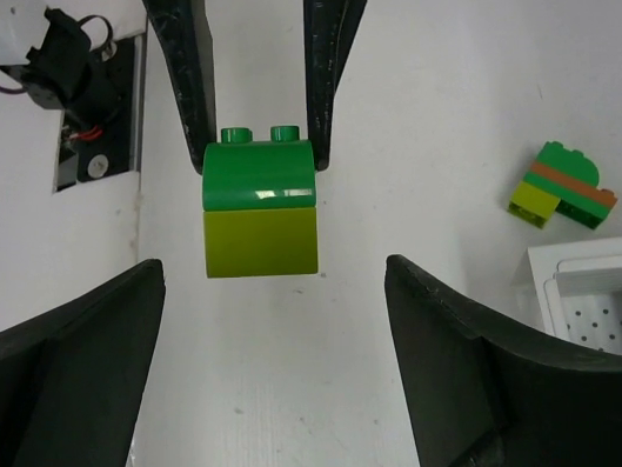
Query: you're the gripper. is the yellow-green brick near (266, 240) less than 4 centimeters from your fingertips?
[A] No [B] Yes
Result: B
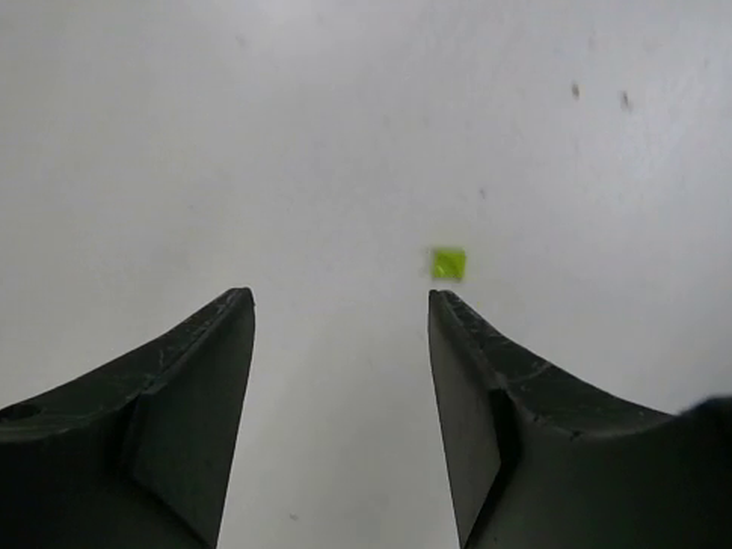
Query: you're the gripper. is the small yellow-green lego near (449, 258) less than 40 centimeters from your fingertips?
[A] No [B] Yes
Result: B
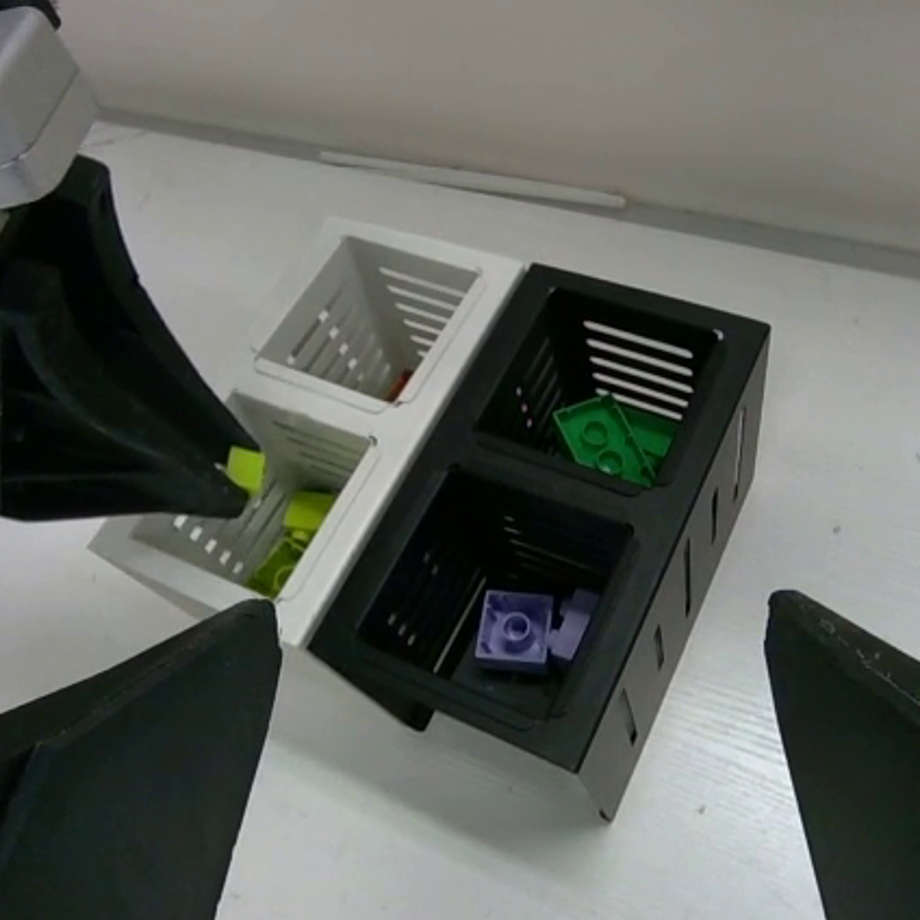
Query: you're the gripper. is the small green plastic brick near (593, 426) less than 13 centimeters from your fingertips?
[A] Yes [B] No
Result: B
